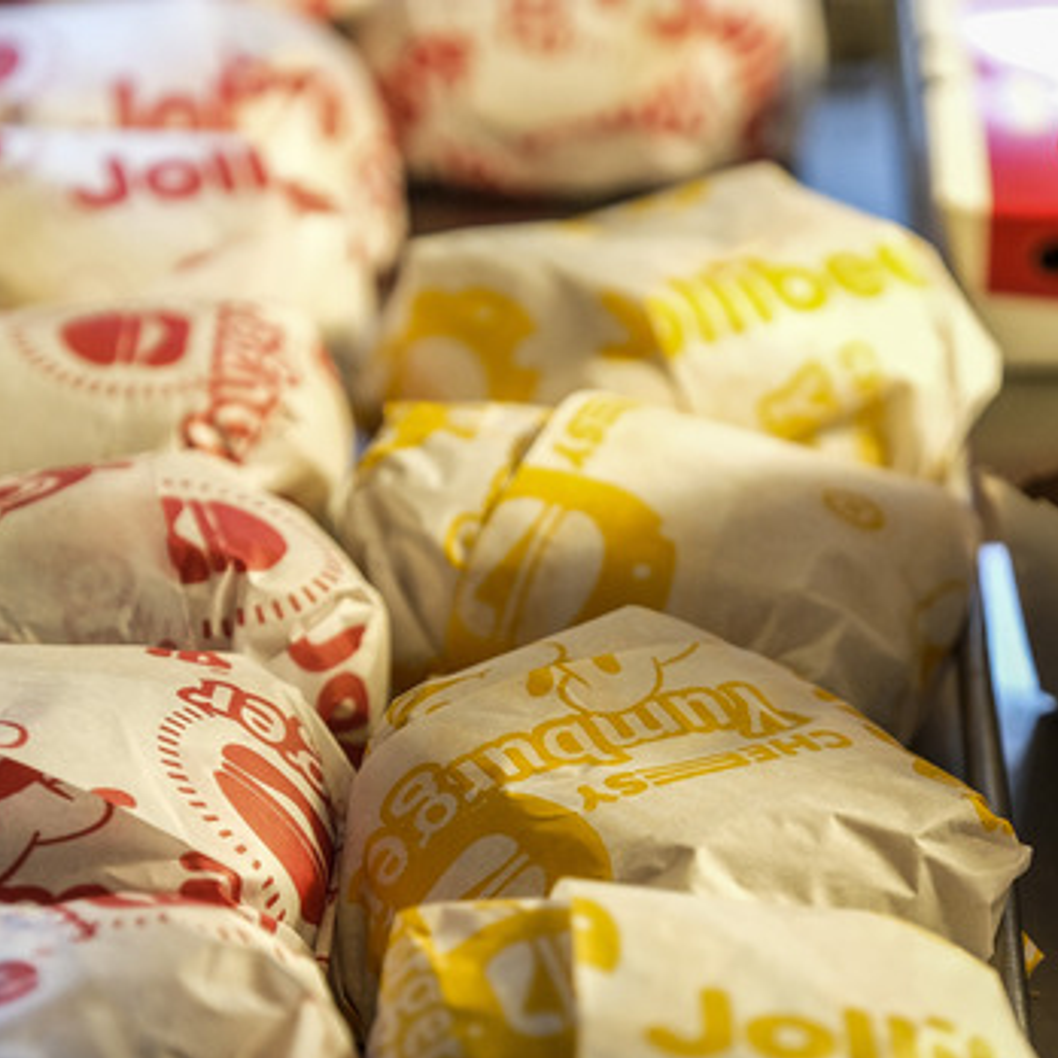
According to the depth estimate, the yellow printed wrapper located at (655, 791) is 56.6 cm from the camera.
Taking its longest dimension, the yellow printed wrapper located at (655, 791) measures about 10.0 cm.
